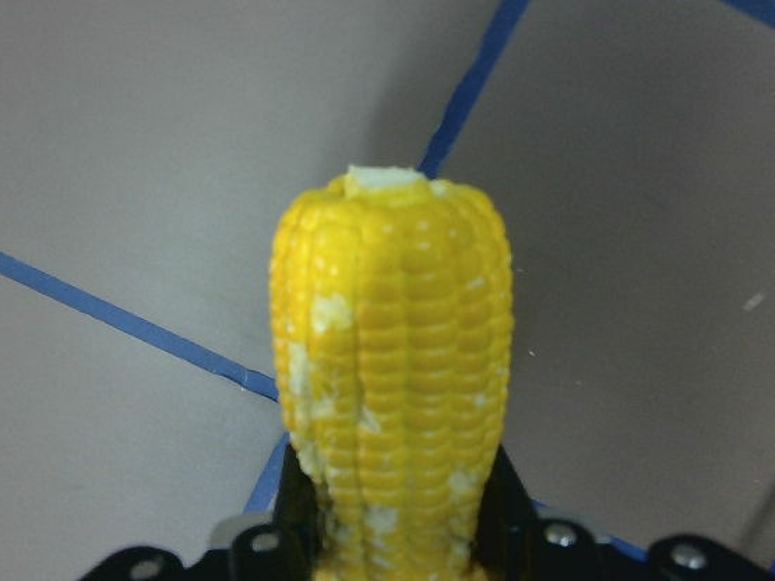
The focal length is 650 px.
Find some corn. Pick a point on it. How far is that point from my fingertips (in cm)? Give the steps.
Where the fingertips would meet: at (391, 480), depth ≈ 16.0 cm
Corn: at (391, 263), depth ≈ 11.6 cm
Ahead = object depth - fingertip depth = 11.6 - 16.0 = -4.4 cm
Right of the fingertips ≈ -0.3 cm
Down from the fingertips ≈ -5.5 cm
Straight-line distance = √(ahead² + right² + down²) = √((-4.4)² + (-0.3)² + (-5.5)²) = 7.0 cm
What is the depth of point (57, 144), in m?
0.290
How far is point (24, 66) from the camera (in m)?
0.283
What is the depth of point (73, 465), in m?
0.320
